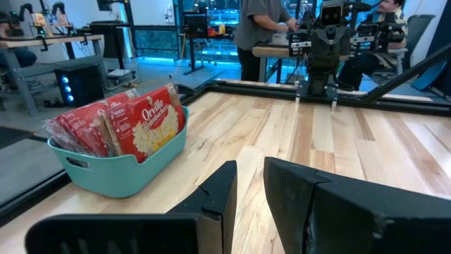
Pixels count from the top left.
[request] Give me the width of the popcorn bag at pixel (144, 122), please.
[reply] ~0.088m.
[request] distance the basket at pixel (116, 177) and the popcorn bag at pixel (144, 122)
[reply] ~0.091m.
[request] Work out which of the popcorn bag at pixel (144, 122) and the basket at pixel (116, 177) is closer to the camera.
[reply] The basket.
